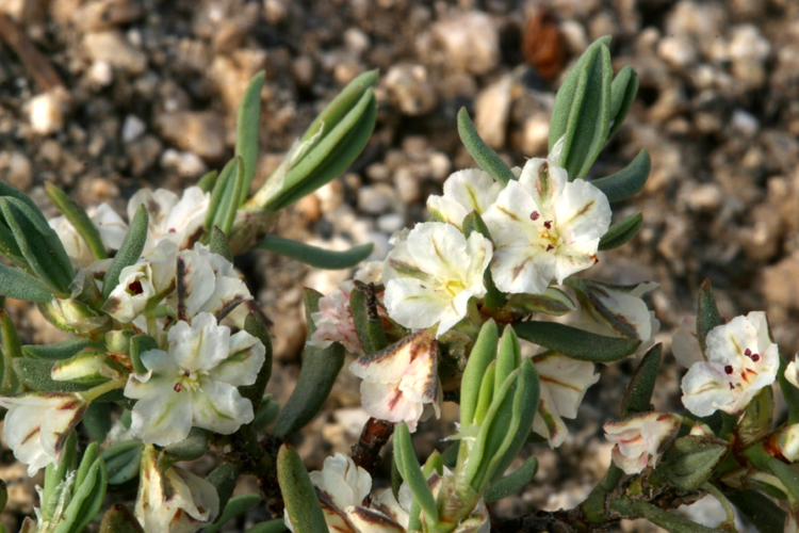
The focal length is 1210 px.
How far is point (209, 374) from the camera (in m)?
0.08
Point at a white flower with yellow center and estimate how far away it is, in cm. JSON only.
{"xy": [195, 382], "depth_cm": 8.1}
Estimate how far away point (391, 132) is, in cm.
14.9
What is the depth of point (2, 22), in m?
0.14
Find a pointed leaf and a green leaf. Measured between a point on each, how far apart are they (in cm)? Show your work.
Pointed leaf: pixel (249, 132), depth ≈ 10.3 cm
Green leaf: pixel (310, 378), depth ≈ 9.3 cm
Gap across the image ≈ 2.1 cm
Depth gap = 10.3 − 9.3 = 1.0 cm
Distance = √(gap across the image² + depth gap²) = √(2.1² + 1.0²) = 2.3 cm
